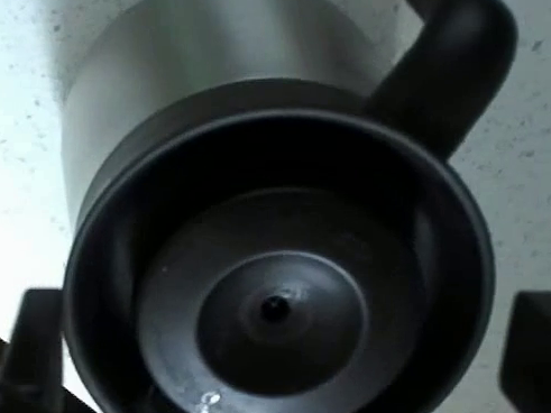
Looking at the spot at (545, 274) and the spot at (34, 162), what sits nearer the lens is the spot at (34, 162).
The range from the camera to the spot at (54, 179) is forty-one centimetres.
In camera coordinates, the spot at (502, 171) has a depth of forty-five centimetres.
